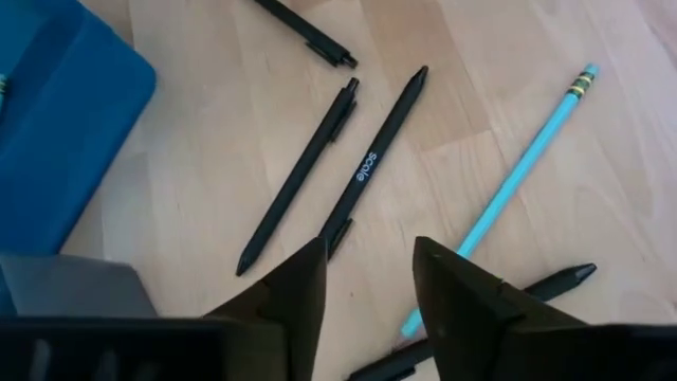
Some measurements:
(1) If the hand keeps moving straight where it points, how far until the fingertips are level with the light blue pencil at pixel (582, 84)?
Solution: 0.095 meters.
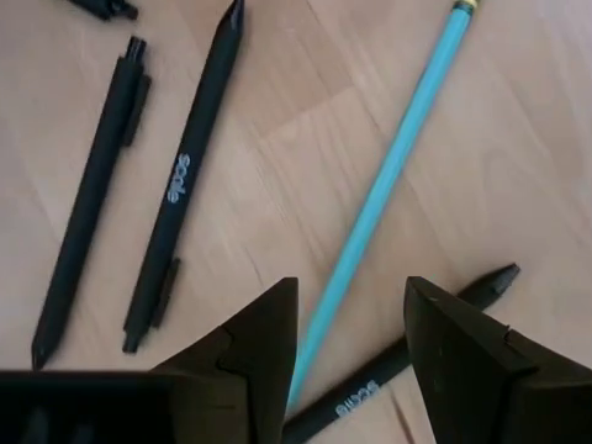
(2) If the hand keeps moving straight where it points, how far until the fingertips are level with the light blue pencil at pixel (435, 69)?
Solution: 0.053 meters.
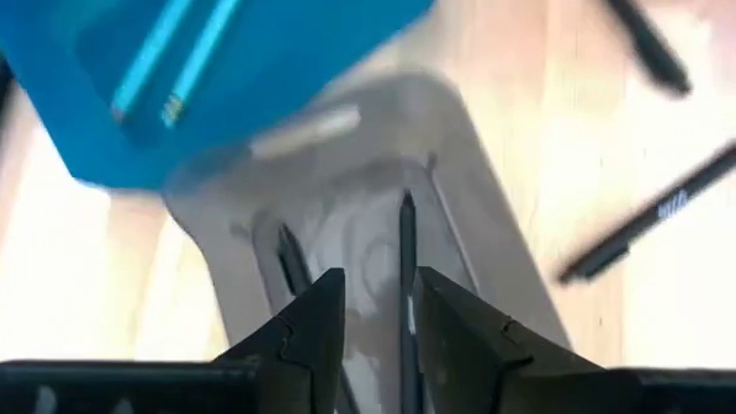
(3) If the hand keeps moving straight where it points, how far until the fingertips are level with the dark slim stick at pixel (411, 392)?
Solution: 0.079 meters.
